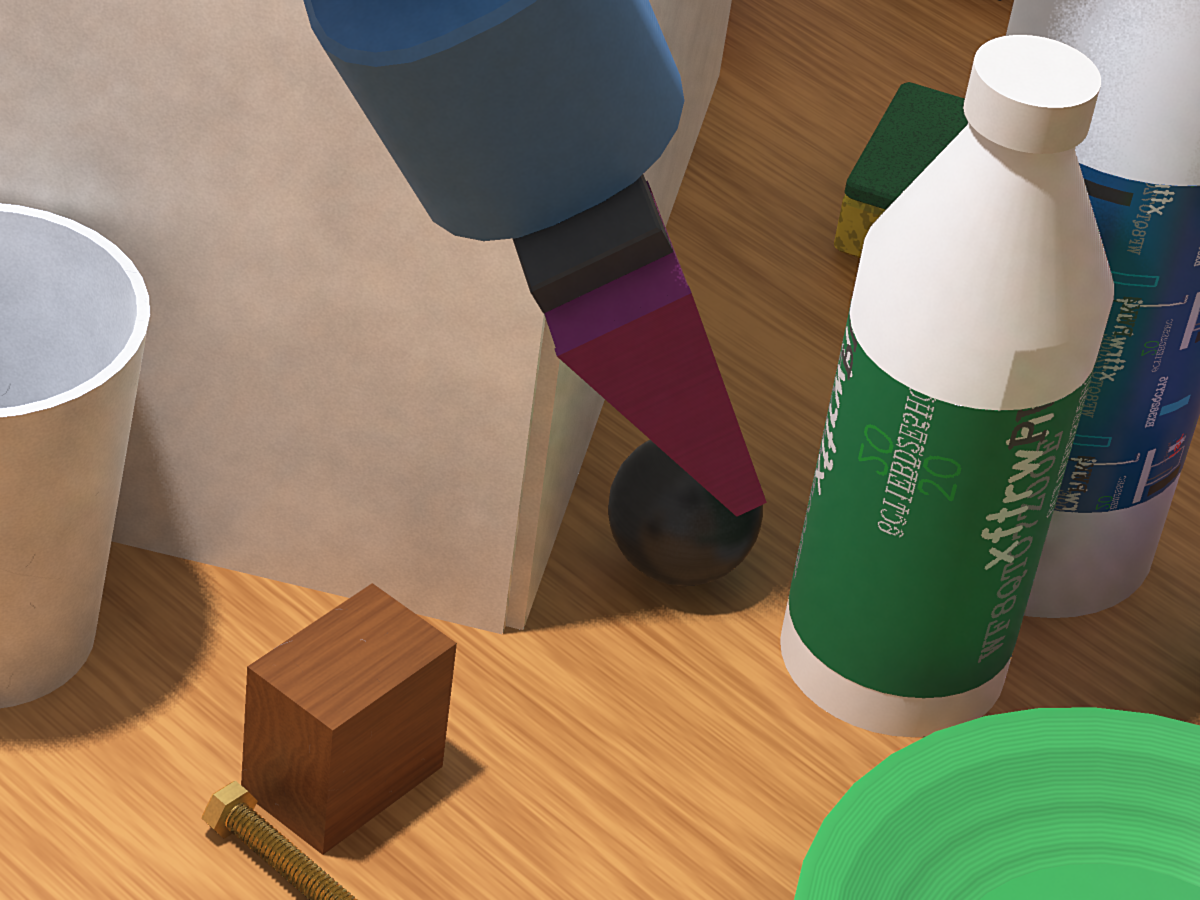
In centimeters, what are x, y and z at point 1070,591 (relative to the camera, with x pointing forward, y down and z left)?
(84.1, 3.9, -13.1)

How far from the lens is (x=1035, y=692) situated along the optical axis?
2.703 ft

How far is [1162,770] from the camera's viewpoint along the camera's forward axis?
0.784 metres

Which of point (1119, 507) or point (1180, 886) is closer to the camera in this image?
point (1180, 886)

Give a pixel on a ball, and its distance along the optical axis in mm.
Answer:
[675,522], 811 mm

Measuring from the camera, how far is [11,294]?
30.26 inches

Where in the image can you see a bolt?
(269, 843)

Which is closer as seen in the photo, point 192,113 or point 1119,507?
point 192,113

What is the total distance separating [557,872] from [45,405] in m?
0.174

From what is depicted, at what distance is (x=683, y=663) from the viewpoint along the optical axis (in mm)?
817

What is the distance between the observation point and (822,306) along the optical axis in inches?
37.17

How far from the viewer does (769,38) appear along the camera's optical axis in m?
1.058

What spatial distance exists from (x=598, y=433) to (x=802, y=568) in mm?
107

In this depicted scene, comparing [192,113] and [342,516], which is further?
[342,516]

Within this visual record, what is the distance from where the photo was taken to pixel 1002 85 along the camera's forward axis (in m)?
0.698

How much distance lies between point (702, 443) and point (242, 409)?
0.322 meters

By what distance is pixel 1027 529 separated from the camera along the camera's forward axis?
766 mm

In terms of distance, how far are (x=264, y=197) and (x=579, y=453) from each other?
155 mm

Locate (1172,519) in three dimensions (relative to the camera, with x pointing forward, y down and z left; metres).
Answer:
(0.886, 0.020, -0.168)
